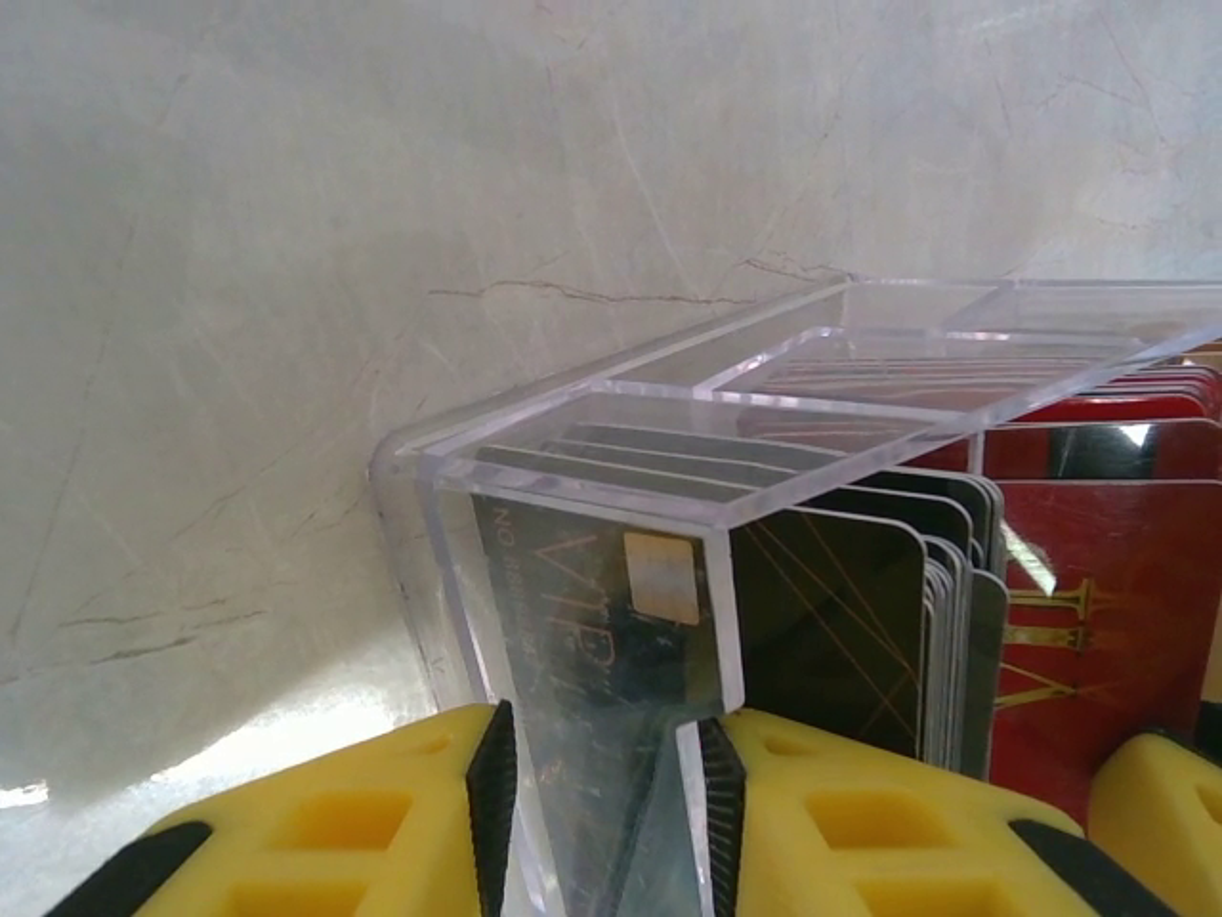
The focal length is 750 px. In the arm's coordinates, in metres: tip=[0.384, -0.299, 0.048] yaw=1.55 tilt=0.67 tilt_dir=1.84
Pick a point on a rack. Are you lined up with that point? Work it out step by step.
Rack: pixel (611, 411)
Going straight down, the gripper lands at: (590, 732)
Offset right in the picture: about 0.015 m
Offset up in the picture: about 0.037 m
Picture right, in the arm's axes = (cos(yaw), sin(yaw)) = (cos(1.55), sin(1.55)) = (0.021, 1.000)
Picture up, in the arm's axes = (-sin(yaw), cos(yaw)) = (-1.000, 0.021)
Move = offset right * picture right + offset up * picture up = 0.015 * (0.021, 1.000) + 0.037 * (-1.000, 0.021) = (-0.037, 0.016) m
Goal = tip + move = (0.384, -0.299) + (-0.037, 0.016) = (0.347, -0.283) m
Length of the move = sqrt((-0.037)^2 + 0.016^2) = 0.040 m
Lined up (within 0.02 m)? 0.040 >= 0.02, so no
